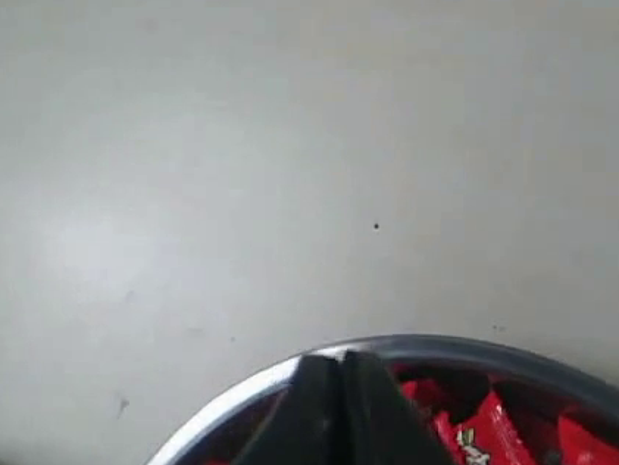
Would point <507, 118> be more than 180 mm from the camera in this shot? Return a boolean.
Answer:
true
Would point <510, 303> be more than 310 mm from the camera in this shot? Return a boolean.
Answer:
false
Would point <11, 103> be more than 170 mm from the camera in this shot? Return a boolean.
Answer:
true
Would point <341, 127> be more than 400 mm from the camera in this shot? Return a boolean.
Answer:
false
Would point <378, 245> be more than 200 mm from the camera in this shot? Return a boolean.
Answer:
true
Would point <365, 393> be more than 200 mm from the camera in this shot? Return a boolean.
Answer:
false
